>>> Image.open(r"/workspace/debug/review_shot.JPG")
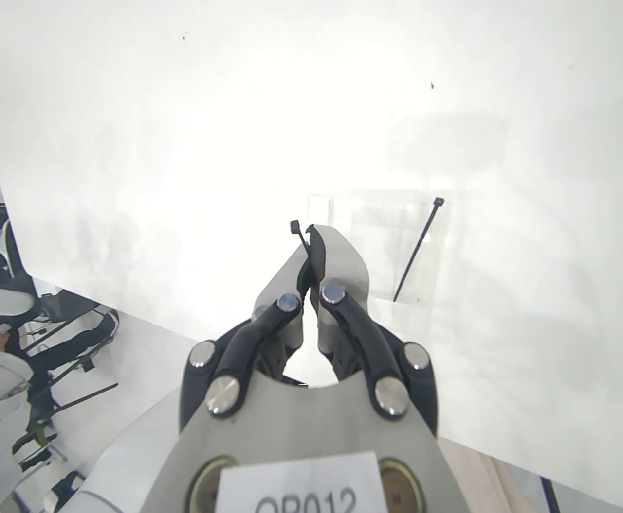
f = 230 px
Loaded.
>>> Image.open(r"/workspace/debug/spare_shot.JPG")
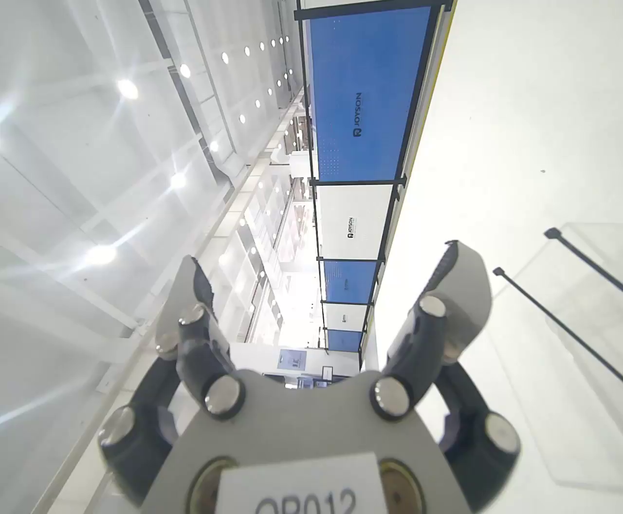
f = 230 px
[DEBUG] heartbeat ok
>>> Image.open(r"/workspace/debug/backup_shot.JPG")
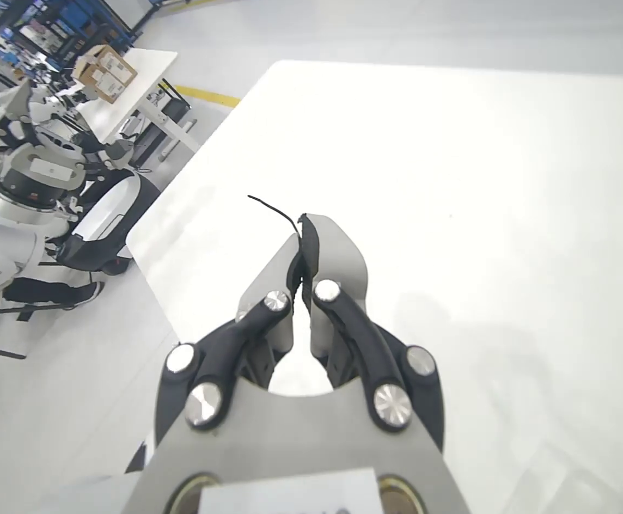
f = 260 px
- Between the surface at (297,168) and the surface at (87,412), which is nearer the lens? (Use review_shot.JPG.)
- the surface at (297,168)
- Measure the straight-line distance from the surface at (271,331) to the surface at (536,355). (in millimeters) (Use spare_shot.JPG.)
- approx. 7913 mm
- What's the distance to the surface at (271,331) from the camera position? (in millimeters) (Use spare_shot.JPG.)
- approx. 7393 mm
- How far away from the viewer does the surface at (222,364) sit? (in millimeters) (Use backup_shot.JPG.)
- approx. 71 mm
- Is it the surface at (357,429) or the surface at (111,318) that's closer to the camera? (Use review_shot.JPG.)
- the surface at (357,429)
